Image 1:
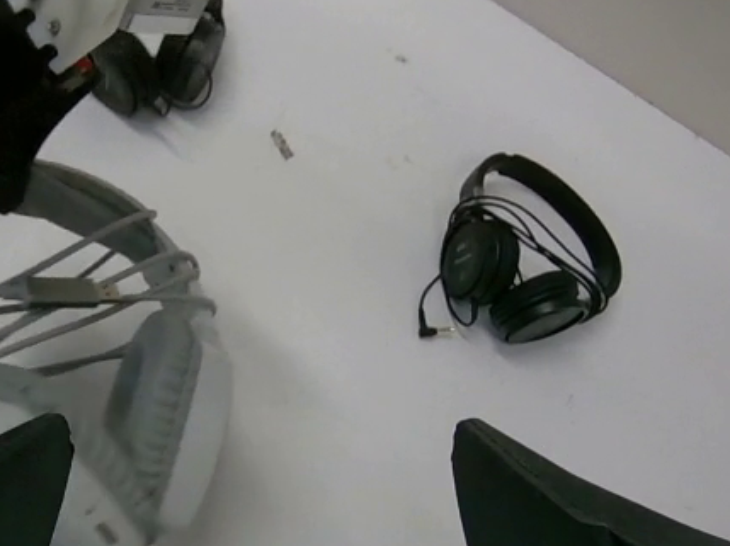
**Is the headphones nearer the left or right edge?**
left

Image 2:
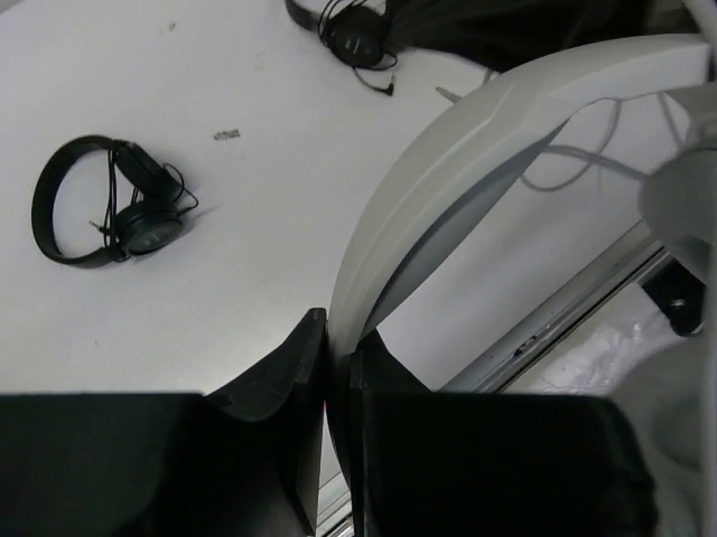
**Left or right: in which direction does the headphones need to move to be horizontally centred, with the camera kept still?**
right

